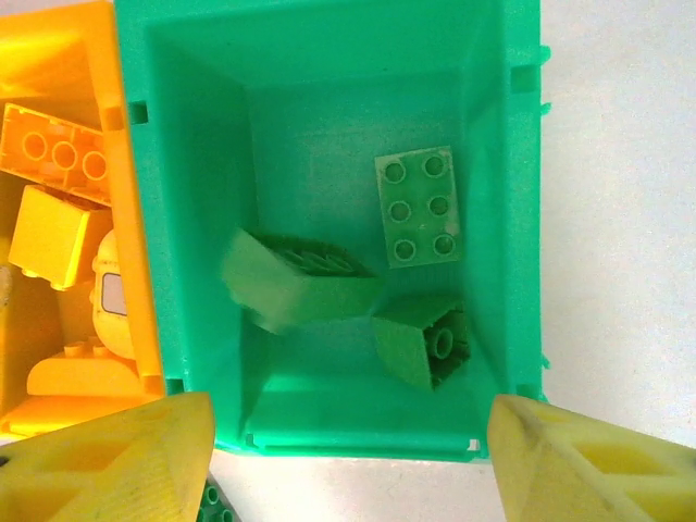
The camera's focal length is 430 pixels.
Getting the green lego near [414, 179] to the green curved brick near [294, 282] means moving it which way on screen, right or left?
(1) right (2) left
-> 2
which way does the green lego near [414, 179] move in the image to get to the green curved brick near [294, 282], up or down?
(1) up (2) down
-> 2
